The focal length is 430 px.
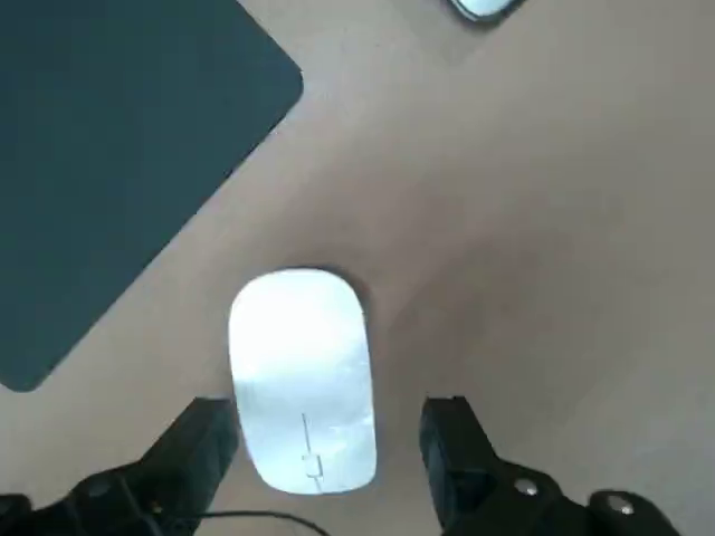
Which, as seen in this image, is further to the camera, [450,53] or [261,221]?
[261,221]

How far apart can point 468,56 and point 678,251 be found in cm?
11.9

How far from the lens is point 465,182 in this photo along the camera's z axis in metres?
0.177

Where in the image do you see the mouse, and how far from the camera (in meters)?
[303,374], 0.178 meters

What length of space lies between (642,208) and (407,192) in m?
0.097

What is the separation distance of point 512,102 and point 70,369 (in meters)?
0.235

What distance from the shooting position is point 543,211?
17.8cm

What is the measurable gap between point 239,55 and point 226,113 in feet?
0.074

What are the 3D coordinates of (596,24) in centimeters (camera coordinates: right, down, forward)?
(8.7, -9.3, 15.9)

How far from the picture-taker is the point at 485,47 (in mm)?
163

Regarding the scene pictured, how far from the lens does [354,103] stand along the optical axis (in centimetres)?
17.1

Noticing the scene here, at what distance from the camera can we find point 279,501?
22.4 cm

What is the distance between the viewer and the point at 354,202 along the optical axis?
18.2 centimetres

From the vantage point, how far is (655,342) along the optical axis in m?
0.191

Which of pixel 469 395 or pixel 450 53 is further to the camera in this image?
pixel 469 395

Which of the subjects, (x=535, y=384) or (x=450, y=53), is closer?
(x=450, y=53)

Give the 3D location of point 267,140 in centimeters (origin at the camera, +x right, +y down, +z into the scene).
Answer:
(-3.8, -5.4, 17.7)

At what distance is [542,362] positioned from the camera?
0.196 meters
